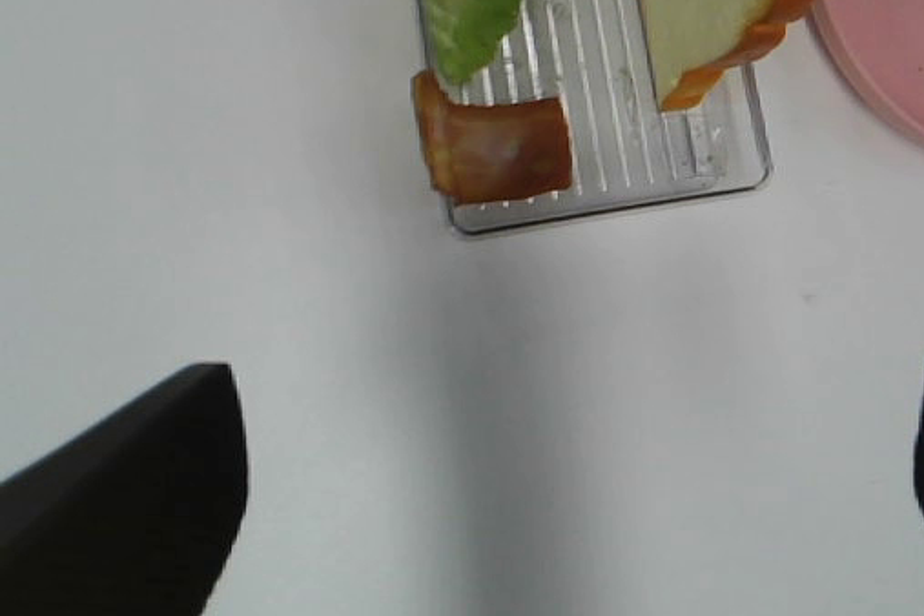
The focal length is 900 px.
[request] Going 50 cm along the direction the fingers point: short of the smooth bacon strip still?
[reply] No.
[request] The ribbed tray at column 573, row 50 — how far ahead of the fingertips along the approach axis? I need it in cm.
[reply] 30.3 cm.
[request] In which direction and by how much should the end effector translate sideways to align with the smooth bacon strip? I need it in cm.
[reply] Left by 3.6 cm.
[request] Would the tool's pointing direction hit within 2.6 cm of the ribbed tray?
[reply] Yes.
